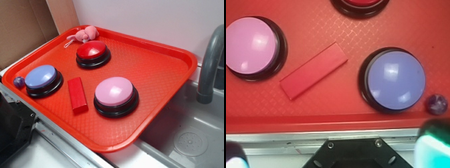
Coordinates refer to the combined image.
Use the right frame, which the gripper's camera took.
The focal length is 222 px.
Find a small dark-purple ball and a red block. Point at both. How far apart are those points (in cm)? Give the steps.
Small dark-purple ball: at (437, 105), depth ≈ 27.8 cm
Red block: at (314, 70), depth ≈ 29.1 cm
Difference across the image ≈ 16.5 cm
Depth difference = 29.1 − 27.8 = 1.3 cm
Straight-line distance = √(difference across the image² + depth difference²) = √(16.5² + 1.3²) = 16.6 cm
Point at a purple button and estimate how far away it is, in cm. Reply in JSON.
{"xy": [396, 79], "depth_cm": 26.5}
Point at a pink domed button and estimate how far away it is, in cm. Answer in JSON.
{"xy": [251, 45], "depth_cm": 26.9}
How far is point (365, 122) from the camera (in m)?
0.287
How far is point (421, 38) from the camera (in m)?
0.305
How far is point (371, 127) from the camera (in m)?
0.288
